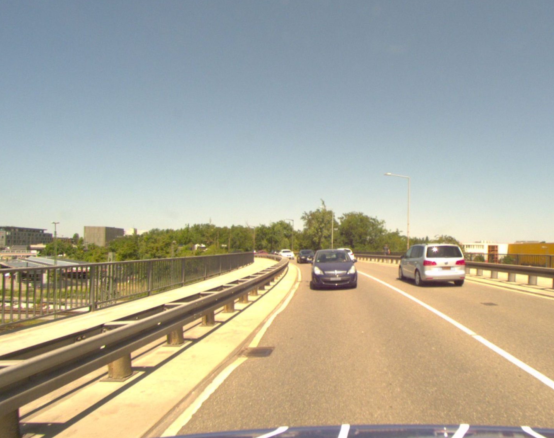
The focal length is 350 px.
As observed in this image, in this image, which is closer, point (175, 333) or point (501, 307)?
point (175, 333)

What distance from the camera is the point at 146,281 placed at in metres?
10.3

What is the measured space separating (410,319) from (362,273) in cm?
1330

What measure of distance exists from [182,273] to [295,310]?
4.89m

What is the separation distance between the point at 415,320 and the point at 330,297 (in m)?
4.28

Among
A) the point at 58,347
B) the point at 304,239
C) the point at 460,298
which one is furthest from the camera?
the point at 304,239

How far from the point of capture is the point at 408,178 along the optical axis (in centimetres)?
3353

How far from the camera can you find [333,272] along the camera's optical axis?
12.2 m

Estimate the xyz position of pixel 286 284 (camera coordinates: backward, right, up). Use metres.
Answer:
(-14.94, 0.50, -2.77)

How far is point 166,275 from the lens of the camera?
1146 centimetres

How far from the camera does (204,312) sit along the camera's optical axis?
576cm

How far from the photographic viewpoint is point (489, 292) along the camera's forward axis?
10939 mm

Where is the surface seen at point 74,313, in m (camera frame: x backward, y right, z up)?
(-7.56, -3.79, -1.84)

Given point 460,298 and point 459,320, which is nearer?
point 459,320

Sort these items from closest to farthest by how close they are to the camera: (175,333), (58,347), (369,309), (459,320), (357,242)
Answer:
1. (175,333)
2. (58,347)
3. (459,320)
4. (369,309)
5. (357,242)

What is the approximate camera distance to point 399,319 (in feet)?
24.5

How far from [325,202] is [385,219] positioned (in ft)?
42.1

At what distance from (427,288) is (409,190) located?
952 inches

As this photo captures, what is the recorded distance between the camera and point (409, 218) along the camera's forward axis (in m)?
33.2

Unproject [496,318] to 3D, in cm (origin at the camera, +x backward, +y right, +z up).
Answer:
(-699, 494, -220)

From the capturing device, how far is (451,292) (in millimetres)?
11253

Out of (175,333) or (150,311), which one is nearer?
(175,333)

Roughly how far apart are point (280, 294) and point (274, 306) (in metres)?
2.28
